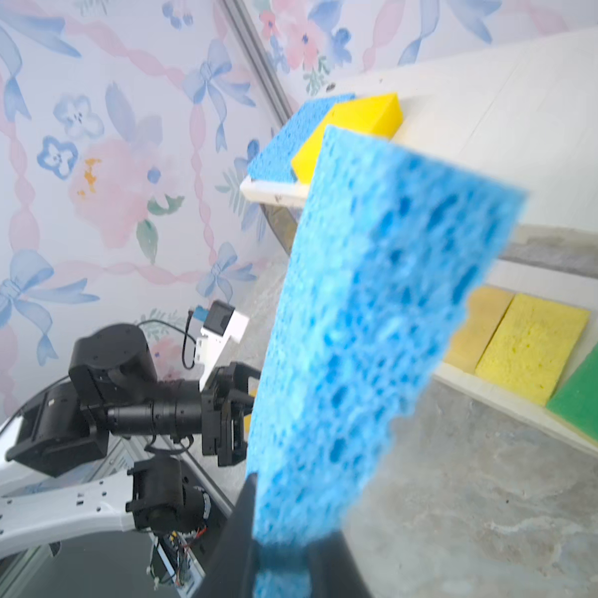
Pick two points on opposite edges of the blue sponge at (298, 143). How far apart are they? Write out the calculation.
Actual size ≈ 12.9 cm
Opposite edges: (266, 180), (342, 94)
Size in pixels = sqrt((342 - 266)^2 + (180 - 94)^2) = 115 px
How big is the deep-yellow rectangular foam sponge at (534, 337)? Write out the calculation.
Actual size ≈ 12.2 cm
Opposite edges: (509, 390), (552, 301)
Size in pixels = sqrt((552 - 509)^2 + (390 - 301)^2) = 99 px
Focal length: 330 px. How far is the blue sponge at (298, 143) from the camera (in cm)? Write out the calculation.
Depth = focal length * actual size / size in pixels = 330 * 12.9 / 115 = 37.0 cm
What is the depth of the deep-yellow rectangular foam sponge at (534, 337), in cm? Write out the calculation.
Depth = focal length * actual size / size in pixels = 330 * 12.2 / 99 = 40.7 cm
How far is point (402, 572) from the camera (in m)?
0.403
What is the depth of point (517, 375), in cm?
39.1
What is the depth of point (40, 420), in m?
0.346
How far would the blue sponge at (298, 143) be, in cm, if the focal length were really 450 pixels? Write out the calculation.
Depth = focal length * actual size / size in pixels = 450 * 12.9 / 115 = 50.5 cm
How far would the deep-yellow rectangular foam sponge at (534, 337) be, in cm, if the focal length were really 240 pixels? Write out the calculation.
Depth = focal length * actual size / size in pixels = 240 * 12.2 / 99 = 29.6 cm
